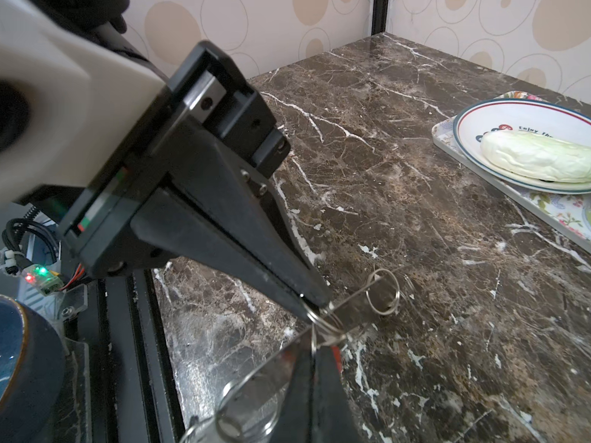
**Question:** Measure how much further back the spot at (48, 388) is relative to the spot at (237, 275). Answer in centimeters. Round it.
**Answer:** About 10 cm

**Question:** Which is the more faraway one, the spot at (201, 284) or the spot at (378, 48)?
**Answer:** The spot at (378, 48)

**Question:** Looking at this photo, what's the depth of the spot at (165, 354)? Answer in centimeters. Round it.
**Answer:** About 25 cm

**Question:** Assess if the spot at (351, 357) is at a larger distance from the camera than the spot at (589, 42). (Y/N)
**Answer:** N

**Question:** How far apart, point to point, are the spot at (165, 354) and the spot at (237, 275)? Answer in centimeters. Round it.
**Answer:** About 20 cm

